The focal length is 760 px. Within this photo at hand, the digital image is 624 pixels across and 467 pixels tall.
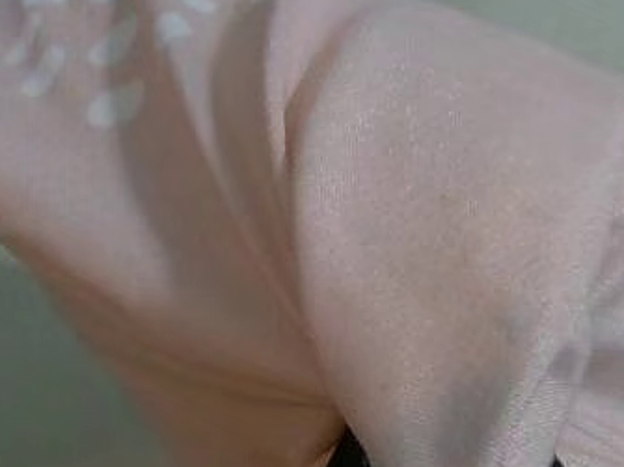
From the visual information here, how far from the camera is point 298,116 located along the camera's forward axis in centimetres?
11.5

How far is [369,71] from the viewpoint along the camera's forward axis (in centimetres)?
12.0

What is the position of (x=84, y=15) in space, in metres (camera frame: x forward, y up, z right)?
(0.175, 0.047, -0.049)

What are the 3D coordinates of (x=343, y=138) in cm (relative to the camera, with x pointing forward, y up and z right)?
(10.8, 1.3, 0.5)

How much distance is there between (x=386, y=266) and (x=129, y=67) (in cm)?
8.9

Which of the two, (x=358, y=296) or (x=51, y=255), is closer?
(x=358, y=296)

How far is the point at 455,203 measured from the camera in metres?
0.096

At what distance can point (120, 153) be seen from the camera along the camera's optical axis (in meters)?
0.147

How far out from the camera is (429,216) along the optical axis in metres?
0.095

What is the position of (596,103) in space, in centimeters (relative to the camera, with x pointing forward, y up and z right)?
(12.4, 2.2, 4.7)

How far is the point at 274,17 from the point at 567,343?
3.31 inches

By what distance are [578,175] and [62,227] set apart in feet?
0.290

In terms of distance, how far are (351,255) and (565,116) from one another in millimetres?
47

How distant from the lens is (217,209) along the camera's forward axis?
0.410 feet

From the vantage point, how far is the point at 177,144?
137 mm

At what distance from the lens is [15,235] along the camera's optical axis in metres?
0.143

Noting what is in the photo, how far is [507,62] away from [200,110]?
0.053 meters

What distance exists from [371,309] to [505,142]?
3.6 cm

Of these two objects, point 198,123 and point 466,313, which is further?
point 198,123

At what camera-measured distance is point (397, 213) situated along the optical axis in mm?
97

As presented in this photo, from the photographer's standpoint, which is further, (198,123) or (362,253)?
(198,123)
